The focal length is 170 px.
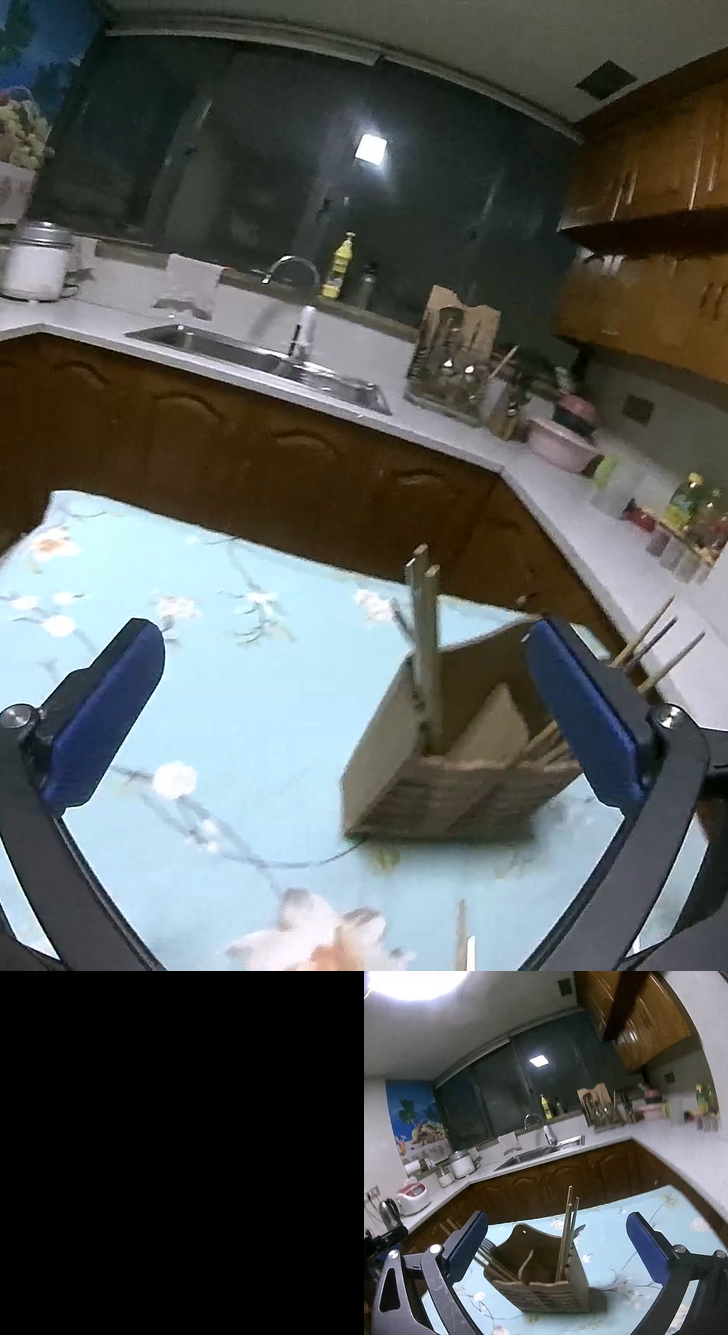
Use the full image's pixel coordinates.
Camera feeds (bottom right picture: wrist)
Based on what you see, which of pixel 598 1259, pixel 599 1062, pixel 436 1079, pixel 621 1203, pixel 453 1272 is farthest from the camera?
pixel 436 1079

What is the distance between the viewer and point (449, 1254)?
6.2cm

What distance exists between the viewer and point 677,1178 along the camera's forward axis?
478 millimetres

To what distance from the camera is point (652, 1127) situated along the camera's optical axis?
104.4 cm

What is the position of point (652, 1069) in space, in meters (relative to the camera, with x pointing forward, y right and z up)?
(1.311, 1.031, 0.845)

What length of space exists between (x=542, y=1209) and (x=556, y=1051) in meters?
1.676

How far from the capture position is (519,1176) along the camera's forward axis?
4.495ft

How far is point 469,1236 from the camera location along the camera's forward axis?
81mm

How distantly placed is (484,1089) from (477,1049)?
60.8 centimetres

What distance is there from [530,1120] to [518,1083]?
0.481 metres

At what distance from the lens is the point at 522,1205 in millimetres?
1427

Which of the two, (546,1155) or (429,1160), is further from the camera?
(429,1160)

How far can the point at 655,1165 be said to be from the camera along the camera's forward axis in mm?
725

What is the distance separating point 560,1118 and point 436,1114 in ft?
5.966

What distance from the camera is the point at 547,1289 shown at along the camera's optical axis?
0.197 meters

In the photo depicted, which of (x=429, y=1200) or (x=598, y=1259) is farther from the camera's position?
(x=429, y=1200)

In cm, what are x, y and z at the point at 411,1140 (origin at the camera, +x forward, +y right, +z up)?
(161.7, -163.4, 17.5)
